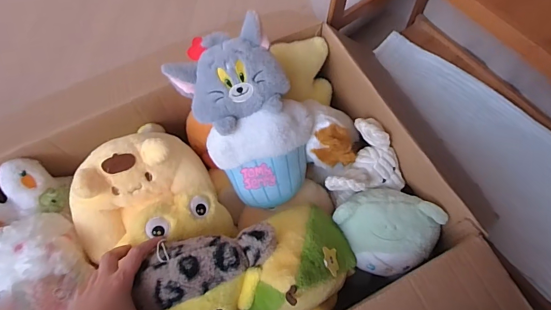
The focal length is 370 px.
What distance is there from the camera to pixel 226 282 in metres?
0.44

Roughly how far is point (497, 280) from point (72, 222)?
571 millimetres

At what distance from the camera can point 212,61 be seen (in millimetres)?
490

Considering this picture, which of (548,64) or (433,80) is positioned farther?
(433,80)

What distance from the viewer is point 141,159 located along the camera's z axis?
1.668 feet

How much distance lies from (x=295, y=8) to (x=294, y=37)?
18.59 inches

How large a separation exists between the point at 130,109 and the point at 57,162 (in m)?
0.14

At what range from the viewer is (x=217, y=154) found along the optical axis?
1.747 ft

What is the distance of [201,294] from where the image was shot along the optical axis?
0.43 m

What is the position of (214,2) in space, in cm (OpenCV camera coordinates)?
(-17.9, -44.5, 108.0)

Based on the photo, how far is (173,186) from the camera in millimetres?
553

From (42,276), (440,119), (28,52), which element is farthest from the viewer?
(28,52)

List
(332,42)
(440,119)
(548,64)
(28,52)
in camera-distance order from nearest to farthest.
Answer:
1. (548,64)
2. (332,42)
3. (440,119)
4. (28,52)

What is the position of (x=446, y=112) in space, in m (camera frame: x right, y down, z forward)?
(0.352, -0.088, 0.760)

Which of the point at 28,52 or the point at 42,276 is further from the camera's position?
the point at 28,52

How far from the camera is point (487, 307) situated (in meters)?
0.43

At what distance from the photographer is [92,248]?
21.33 inches

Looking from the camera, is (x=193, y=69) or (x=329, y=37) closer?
(x=193, y=69)

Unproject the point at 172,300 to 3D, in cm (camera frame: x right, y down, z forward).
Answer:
(-11.5, 16.2, 41.7)

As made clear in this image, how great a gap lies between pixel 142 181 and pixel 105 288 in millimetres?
162

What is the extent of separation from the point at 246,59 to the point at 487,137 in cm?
52.3

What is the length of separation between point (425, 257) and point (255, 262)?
0.24 metres

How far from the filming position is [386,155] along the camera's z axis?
1.820ft
